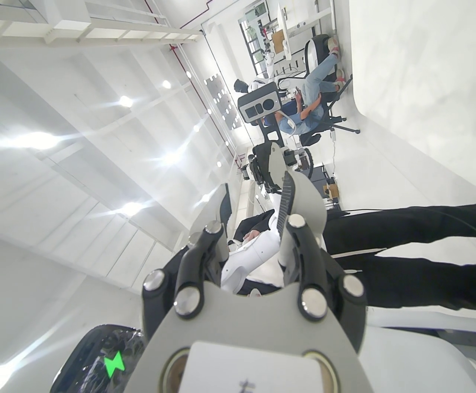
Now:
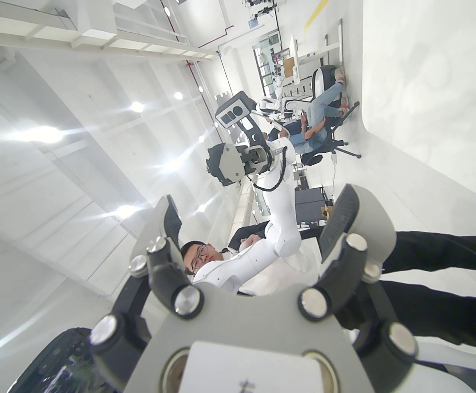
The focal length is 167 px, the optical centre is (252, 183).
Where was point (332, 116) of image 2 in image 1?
[328, 91]
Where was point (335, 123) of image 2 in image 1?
[332, 98]
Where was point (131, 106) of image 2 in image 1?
[119, 101]
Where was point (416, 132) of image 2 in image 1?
[406, 116]
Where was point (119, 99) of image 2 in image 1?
[106, 94]
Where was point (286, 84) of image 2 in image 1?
[278, 60]
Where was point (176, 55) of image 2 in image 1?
[158, 39]
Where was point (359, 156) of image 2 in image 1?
[358, 131]
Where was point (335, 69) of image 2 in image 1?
[329, 39]
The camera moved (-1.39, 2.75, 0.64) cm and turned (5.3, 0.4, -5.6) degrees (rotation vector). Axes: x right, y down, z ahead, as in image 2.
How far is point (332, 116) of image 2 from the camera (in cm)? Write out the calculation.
In image 1: (328, 91)
Lens distortion: small
With the camera's turn undone = (328, 91) rotated by (-5.3, -0.4, 5.6) degrees = (331, 118)
Disparity in y = 118 - 116 = 2 px, too small to triangulate
Depth ≈ 223.9 cm
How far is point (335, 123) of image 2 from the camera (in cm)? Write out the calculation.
In image 1: (332, 98)
Lens distortion: small
With the camera's turn undone = (332, 98) rotated by (-5.3, -0.4, 5.6) degrees = (334, 125)
Disparity in y = 125 - 123 = 2 px, too small to triangulate
Depth ≈ 230.5 cm
